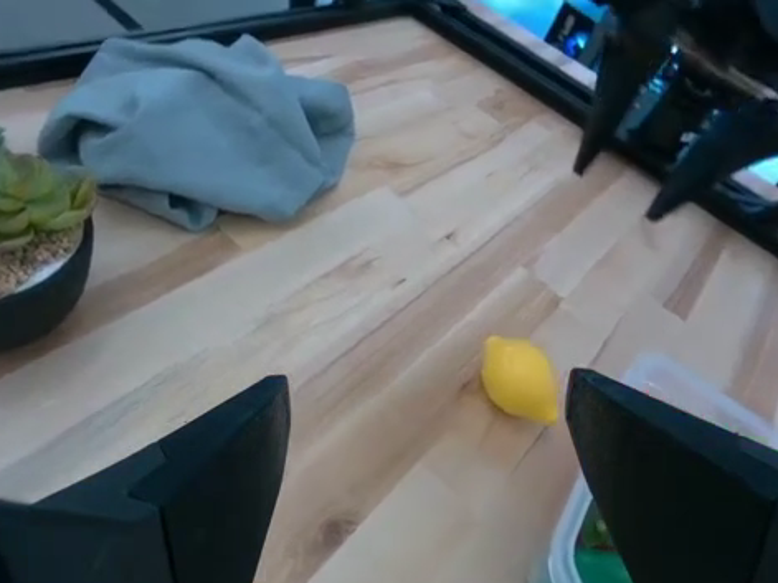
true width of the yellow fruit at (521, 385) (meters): 0.044
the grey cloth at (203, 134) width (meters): 0.202
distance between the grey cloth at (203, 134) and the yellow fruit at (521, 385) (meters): 0.259
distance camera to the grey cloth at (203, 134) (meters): 0.352
